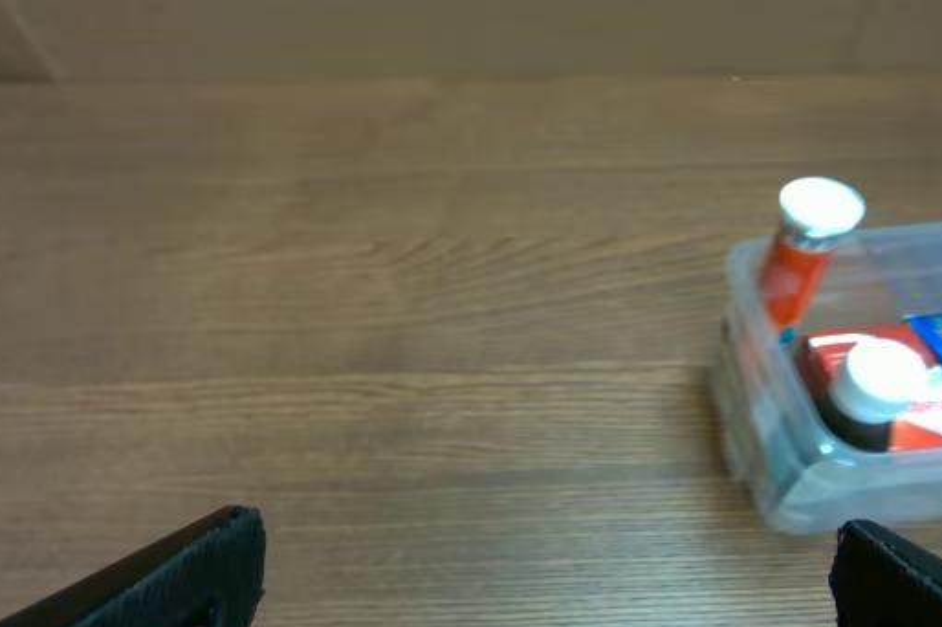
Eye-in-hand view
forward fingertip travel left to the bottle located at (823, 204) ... 18.8 cm
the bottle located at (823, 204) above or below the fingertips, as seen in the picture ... above
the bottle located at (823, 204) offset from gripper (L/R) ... 12.2 cm to the right
